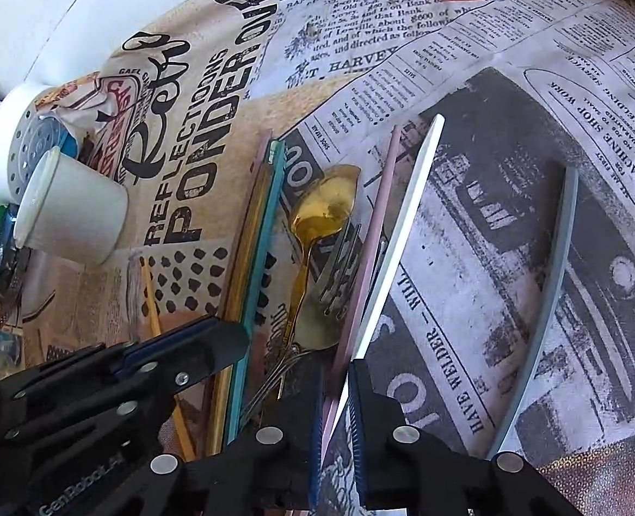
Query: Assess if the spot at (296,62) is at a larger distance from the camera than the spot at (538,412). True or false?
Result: true
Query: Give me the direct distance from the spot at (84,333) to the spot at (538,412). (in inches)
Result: About 14 inches, straight-line.
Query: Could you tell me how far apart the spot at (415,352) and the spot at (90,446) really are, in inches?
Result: Close to 5 inches.
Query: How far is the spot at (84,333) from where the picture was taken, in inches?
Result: The spot at (84,333) sits about 10 inches away.
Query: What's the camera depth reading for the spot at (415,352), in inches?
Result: It's 5 inches away.
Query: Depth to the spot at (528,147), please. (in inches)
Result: 5 inches from the camera.
